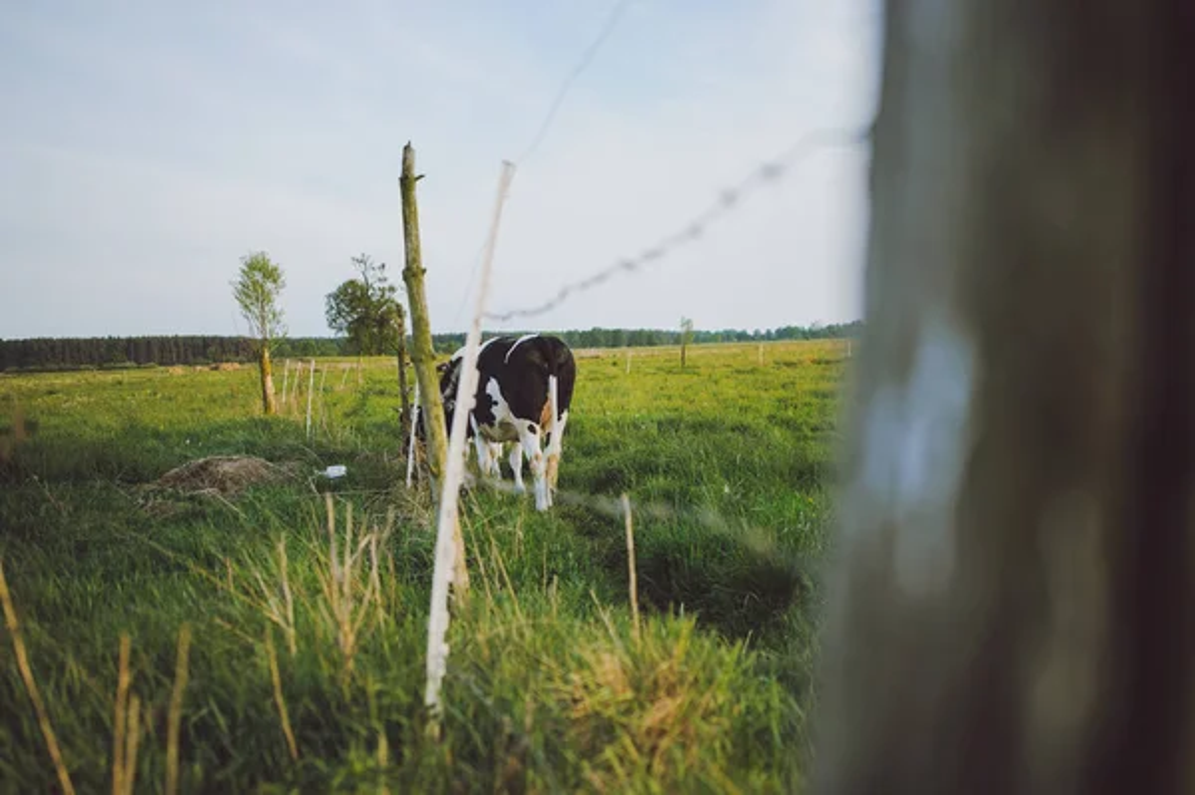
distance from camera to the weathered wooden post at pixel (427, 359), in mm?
Roughly 3509 millimetres
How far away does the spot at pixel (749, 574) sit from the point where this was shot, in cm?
Roughly 408.6 centimetres
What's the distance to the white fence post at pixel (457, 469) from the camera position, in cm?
Roughly 249.9 centimetres
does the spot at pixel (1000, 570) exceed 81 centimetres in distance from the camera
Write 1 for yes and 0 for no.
1
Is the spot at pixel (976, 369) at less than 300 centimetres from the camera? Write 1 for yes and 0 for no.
1
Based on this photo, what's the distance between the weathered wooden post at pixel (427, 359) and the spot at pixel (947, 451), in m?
Roughly 2.515 metres
